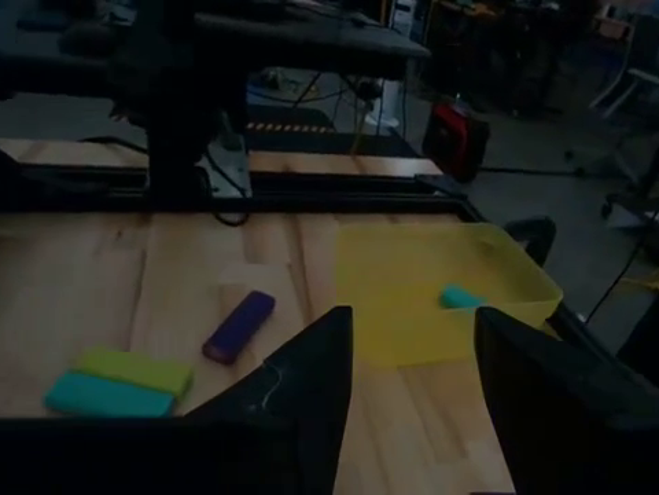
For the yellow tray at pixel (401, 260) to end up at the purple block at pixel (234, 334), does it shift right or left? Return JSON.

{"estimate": "left"}

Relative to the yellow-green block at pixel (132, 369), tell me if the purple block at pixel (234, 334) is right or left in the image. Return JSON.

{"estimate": "right"}

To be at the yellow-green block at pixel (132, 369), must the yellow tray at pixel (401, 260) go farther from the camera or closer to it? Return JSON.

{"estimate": "closer"}

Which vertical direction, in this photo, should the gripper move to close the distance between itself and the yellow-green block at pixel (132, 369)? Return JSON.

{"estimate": "down"}

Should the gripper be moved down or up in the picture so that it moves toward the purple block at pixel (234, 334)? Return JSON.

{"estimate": "down"}

